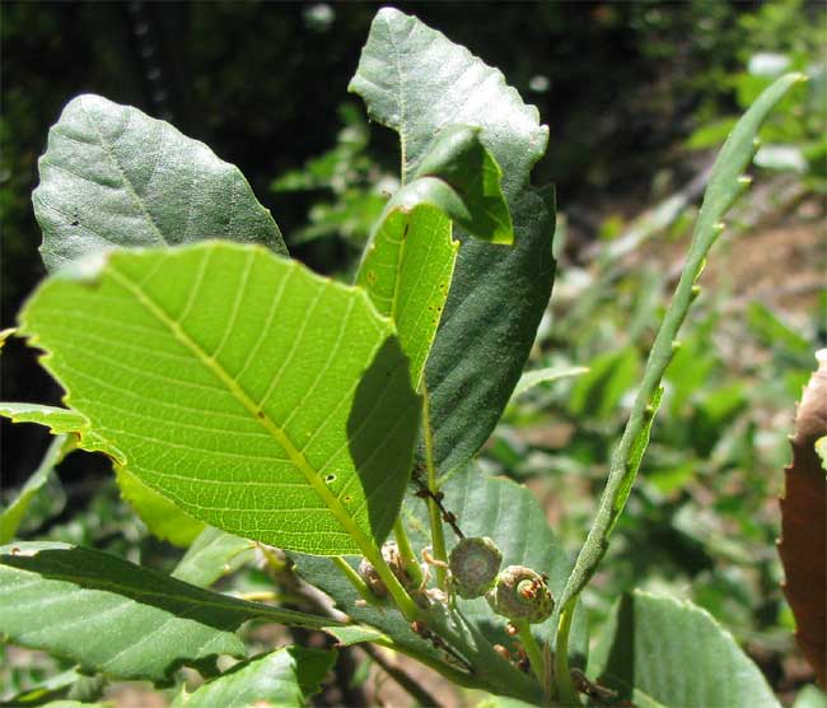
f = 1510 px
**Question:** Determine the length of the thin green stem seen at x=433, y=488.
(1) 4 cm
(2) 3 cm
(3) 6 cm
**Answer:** (2) 3 cm

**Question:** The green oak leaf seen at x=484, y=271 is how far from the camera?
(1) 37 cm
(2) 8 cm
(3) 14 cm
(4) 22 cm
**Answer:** (4) 22 cm

